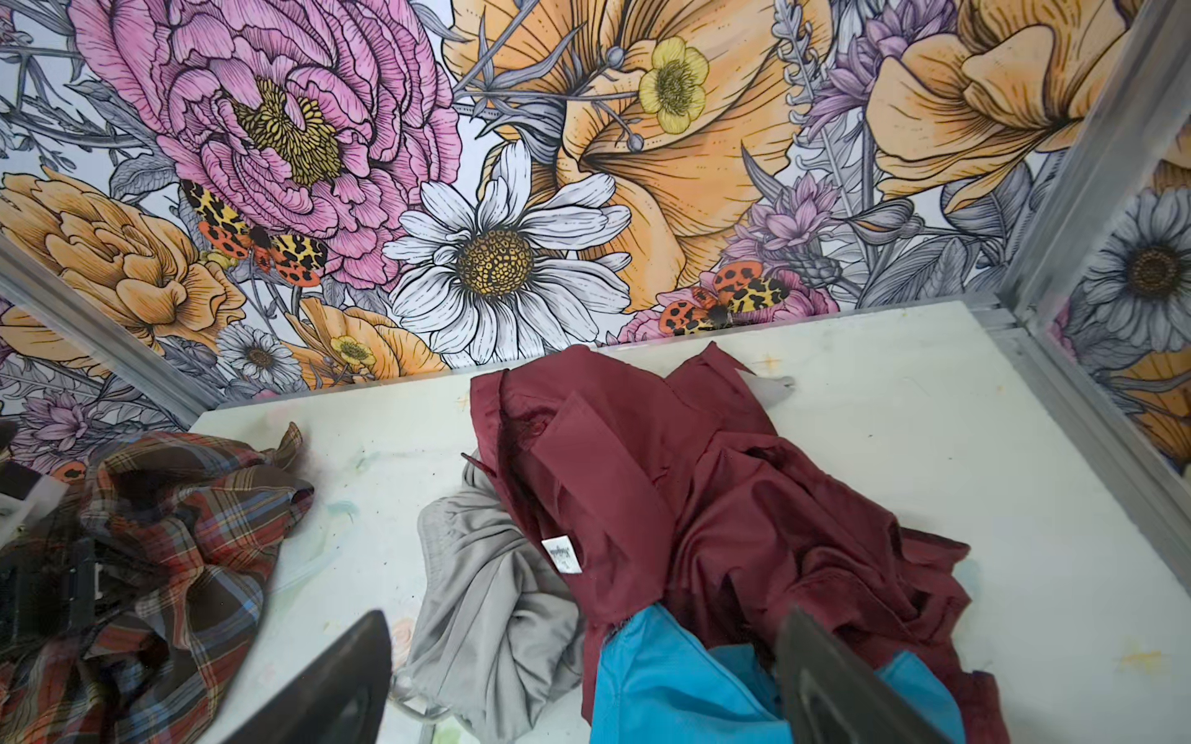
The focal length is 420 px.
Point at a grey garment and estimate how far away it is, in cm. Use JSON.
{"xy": [489, 600], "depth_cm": 30.7}
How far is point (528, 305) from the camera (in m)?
0.539
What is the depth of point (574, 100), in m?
0.373
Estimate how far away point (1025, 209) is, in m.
0.403
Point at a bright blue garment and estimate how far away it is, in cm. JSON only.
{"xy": [670, 689], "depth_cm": 20.9}
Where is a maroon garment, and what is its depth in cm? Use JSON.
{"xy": [676, 490], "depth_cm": 29.4}
